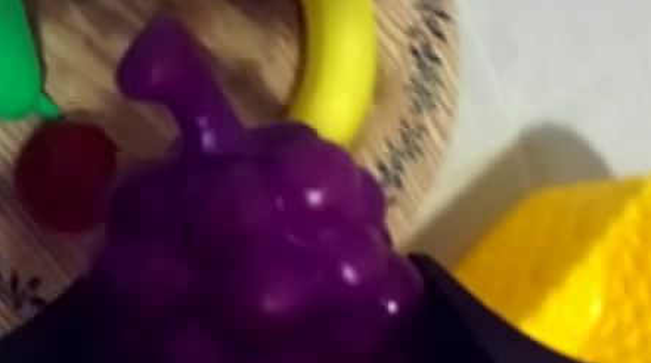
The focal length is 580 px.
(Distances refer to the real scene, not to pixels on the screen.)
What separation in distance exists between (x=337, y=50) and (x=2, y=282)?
185mm

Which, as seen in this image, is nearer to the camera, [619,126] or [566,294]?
[566,294]

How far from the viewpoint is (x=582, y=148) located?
1.145 feet

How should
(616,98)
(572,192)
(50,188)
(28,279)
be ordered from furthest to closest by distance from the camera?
(616,98), (572,192), (28,279), (50,188)

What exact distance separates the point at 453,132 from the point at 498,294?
105mm

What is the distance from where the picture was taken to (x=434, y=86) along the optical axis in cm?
29.4

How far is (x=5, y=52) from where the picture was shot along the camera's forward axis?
0.617ft

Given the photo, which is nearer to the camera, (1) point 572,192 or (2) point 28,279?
(2) point 28,279

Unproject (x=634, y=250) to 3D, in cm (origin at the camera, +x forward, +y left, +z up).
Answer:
(32.9, -19.8, -4.6)

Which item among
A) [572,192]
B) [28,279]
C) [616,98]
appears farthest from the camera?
[616,98]

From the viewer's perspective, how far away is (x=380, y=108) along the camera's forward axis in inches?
11.32

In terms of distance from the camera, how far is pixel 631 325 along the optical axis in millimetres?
344

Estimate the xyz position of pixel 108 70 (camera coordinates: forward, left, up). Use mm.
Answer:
(245, 99, 50)

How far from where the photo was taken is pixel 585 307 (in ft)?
1.183

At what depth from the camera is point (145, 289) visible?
0.318ft

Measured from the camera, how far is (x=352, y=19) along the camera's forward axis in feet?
0.805

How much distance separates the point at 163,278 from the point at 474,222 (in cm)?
25.2

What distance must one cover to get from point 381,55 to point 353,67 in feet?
0.133

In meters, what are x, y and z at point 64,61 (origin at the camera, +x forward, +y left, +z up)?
(0.238, 0.118, 0.054)

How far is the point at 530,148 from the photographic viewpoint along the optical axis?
33.3 centimetres

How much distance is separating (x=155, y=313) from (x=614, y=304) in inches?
13.87

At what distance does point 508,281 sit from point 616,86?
0.198 metres
